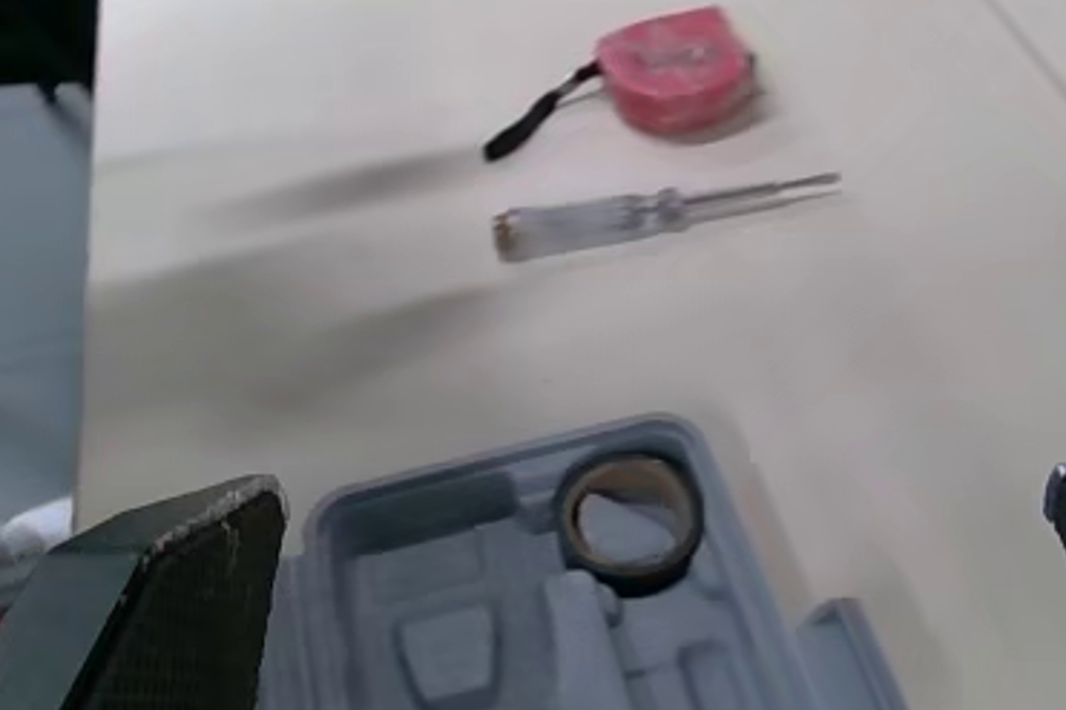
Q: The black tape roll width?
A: ~1.6 in
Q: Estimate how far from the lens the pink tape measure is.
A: ~17.8 in
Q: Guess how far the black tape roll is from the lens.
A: ~13.3 in
